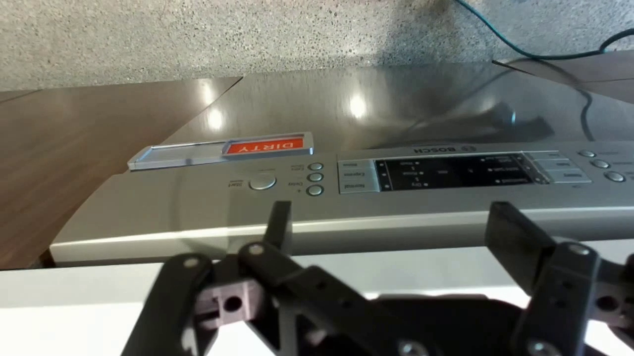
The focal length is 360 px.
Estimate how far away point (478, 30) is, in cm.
92.9
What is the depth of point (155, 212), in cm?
26.8
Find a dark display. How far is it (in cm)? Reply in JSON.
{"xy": [492, 169], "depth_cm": 27.7}
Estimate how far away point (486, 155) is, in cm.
29.5
